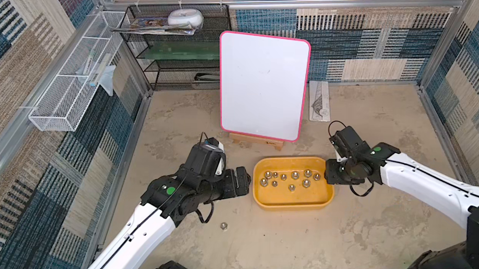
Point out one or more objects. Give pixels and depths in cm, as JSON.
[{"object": "pink framed whiteboard", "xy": [261, 73], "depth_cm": 90.8}, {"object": "white printed packet", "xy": [319, 89], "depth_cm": 120.4}]
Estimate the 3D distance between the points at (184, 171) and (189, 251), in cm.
38.3
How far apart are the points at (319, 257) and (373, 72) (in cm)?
77.4
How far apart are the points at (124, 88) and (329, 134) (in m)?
0.83
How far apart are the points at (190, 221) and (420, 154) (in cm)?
80.0
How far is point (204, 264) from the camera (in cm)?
80.4
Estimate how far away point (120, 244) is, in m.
0.45
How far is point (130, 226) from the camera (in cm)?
46.9
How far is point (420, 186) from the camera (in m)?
0.53
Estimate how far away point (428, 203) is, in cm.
52.8
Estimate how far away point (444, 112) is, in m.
1.14
